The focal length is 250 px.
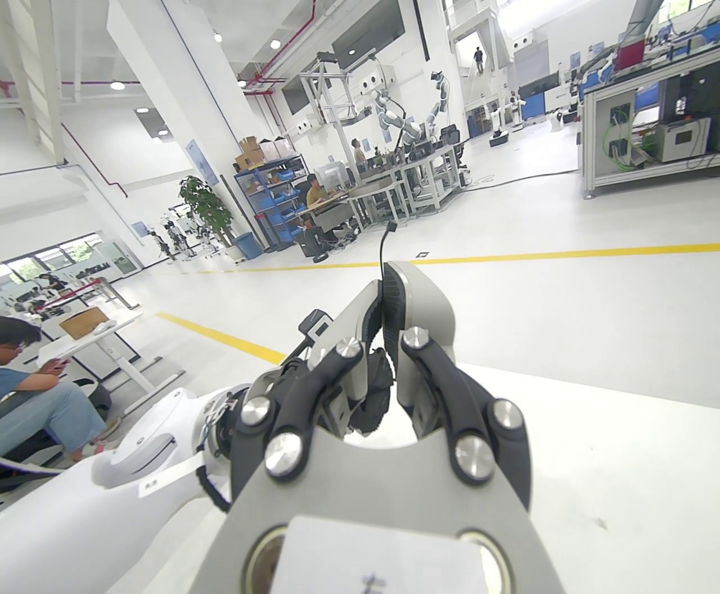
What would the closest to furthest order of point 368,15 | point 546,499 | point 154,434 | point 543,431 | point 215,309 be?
point 154,434 < point 546,499 < point 543,431 < point 215,309 < point 368,15

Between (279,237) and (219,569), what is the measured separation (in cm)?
550.7

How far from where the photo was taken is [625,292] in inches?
54.86

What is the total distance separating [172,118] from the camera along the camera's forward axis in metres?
4.187

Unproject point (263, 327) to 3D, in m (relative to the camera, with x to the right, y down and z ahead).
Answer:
(-1.189, 0.496, 2.514)

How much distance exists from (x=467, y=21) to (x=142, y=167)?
8062mm

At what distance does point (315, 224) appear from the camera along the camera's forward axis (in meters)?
4.067

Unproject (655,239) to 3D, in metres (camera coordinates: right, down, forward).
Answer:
(1.817, -0.256, 1.663)

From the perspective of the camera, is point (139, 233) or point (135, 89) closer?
point (135, 89)

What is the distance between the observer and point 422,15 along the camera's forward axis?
5101 mm

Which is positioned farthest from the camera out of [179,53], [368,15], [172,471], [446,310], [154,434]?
[368,15]

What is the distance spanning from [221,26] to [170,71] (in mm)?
1866

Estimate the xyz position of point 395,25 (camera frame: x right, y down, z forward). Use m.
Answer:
(0.292, -5.428, 5.388)

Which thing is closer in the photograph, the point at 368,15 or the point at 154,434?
the point at 154,434

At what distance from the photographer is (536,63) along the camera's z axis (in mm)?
5215

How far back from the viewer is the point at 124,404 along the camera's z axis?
2.098m

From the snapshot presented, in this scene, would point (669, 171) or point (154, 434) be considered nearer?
point (154, 434)

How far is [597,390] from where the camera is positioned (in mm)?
393

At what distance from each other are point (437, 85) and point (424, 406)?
4840 millimetres

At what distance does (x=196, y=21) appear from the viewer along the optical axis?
396.2 cm

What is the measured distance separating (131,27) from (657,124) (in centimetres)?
650.6

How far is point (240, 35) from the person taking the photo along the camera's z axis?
5149mm

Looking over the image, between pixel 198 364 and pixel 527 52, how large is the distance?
7.801m
